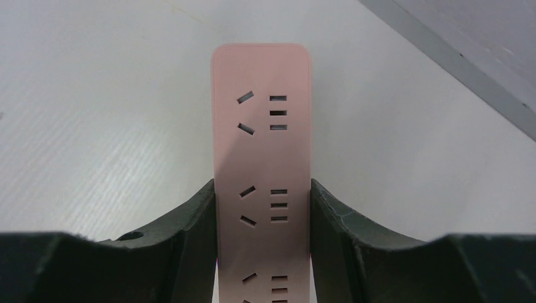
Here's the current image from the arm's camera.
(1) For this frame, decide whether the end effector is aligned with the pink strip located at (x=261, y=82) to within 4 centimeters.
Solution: No
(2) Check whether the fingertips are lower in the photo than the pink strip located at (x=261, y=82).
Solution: Yes
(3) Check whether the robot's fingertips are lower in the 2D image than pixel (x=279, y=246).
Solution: No
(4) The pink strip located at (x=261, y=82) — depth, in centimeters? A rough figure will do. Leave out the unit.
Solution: 12
